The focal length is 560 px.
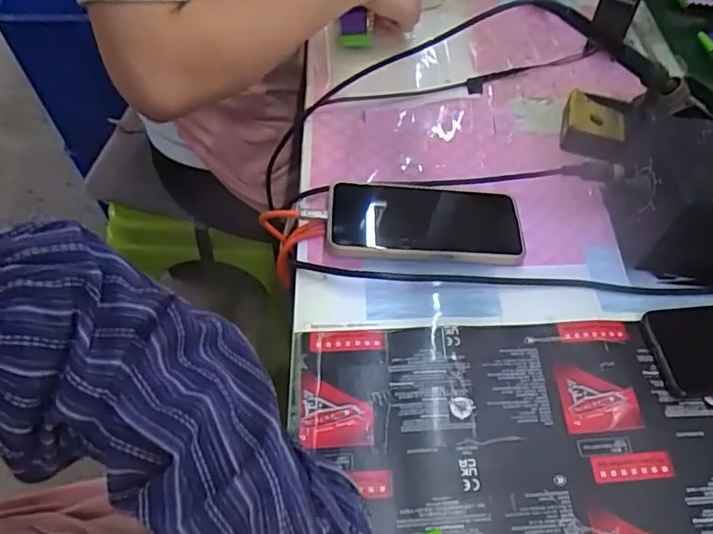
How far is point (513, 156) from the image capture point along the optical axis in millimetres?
541

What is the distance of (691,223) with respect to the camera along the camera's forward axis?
40.1cm

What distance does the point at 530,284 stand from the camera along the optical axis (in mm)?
452

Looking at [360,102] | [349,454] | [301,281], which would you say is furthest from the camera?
[360,102]

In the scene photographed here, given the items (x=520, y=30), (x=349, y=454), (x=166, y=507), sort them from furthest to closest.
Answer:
(x=520, y=30) > (x=349, y=454) > (x=166, y=507)

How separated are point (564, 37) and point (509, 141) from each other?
8.78 inches

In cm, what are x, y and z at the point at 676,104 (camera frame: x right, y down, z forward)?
(29.3, -14.9, 48.8)

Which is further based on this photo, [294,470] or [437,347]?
[437,347]

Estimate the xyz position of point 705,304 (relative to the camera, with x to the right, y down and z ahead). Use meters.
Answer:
(0.289, 0.031, 0.434)

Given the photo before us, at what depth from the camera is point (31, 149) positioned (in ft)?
5.39

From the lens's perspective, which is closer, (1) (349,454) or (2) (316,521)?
(2) (316,521)

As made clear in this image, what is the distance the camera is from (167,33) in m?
0.46

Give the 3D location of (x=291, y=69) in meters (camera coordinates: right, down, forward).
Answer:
(-0.070, -0.223, 0.664)

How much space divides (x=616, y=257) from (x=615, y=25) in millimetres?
313

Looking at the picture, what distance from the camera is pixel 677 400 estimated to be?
388mm

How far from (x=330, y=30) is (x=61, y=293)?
0.41 meters

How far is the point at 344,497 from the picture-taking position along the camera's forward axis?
0.30 meters

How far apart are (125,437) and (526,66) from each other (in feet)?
1.83

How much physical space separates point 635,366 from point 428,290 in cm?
17.0

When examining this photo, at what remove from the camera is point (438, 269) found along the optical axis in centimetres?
45.7

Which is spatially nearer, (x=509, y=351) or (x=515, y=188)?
(x=509, y=351)

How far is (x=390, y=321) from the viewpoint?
17.19 inches

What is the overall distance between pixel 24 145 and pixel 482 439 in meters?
1.64
